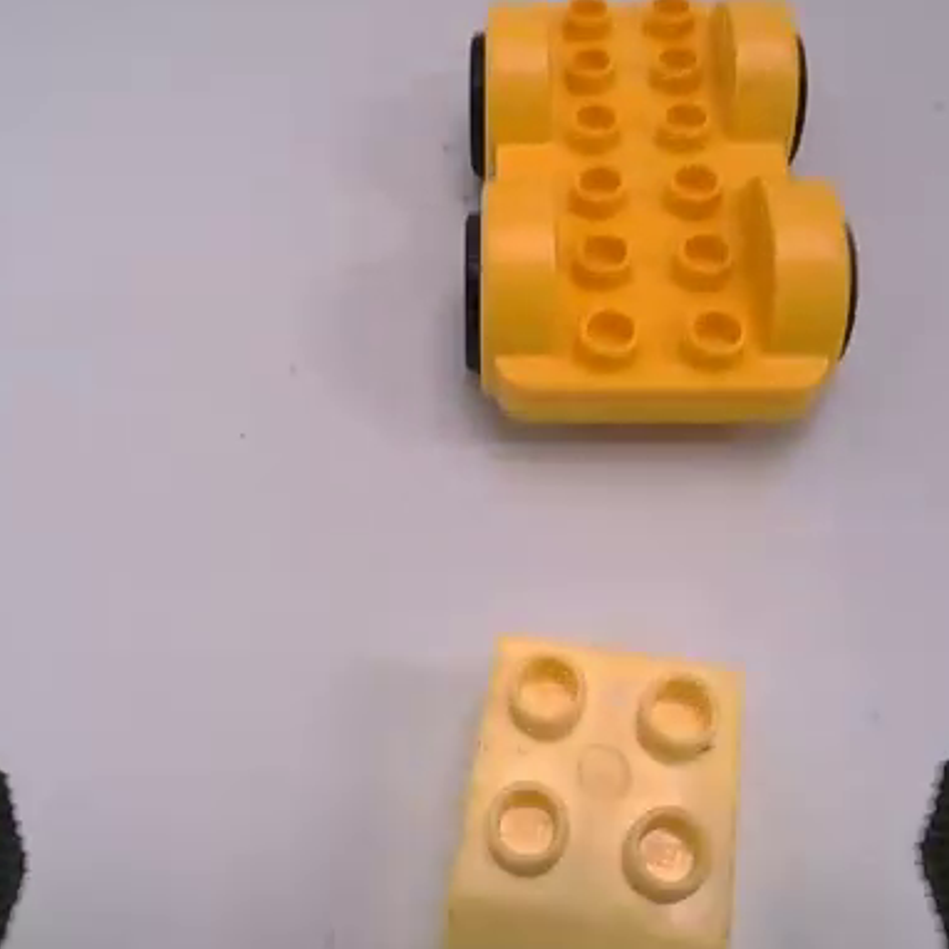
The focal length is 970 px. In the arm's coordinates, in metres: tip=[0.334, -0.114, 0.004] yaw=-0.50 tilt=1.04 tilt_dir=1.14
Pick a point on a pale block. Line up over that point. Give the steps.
Pale block: pixel (598, 851)
Where the gripper would land: (482, 831)
Gap right in the picture ≈ 0.012 m
Gap up in the picture ≈ -0.001 m
Picture right, in the arm's axes = (cos(yaw), sin(yaw)) = (cos(-0.50), sin(-0.50)) = (0.878, -0.479)
Picture up, in the arm's axes = (-sin(yaw), cos(yaw)) = (0.479, 0.878)
Move = gap right × picture right + gap up × picture up = 0.012 × (0.878, -0.479) + (-0.001) × (0.479, 0.878) = (0.010, -0.007) m
Target = tip + move = (0.334, -0.114) + (0.010, -0.007) = (0.344, -0.121) m
Length of the move = √(0.010² + (-0.007)²) = 0.012 m
Lined up to begin with (within 0.02 m)? 0.012 < 0.02, so yes
